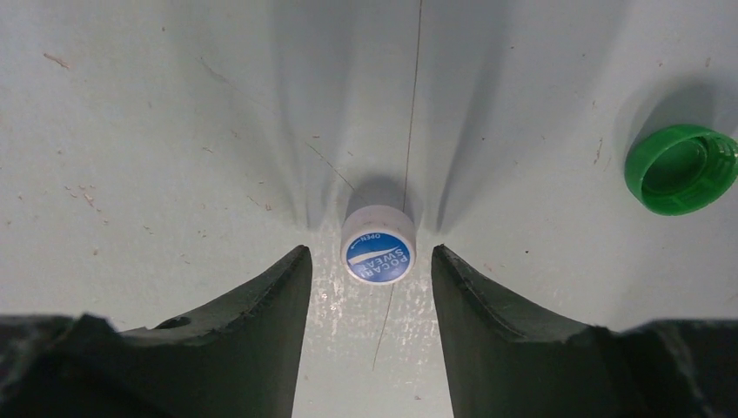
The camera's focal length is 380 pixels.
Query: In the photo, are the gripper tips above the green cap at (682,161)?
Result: no
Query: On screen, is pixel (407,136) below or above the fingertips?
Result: above
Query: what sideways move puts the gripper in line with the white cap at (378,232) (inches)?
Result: 0.1 to the right
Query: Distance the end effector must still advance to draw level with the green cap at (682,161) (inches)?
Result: 0.6
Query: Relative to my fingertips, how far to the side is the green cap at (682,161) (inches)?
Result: 4.3 to the right
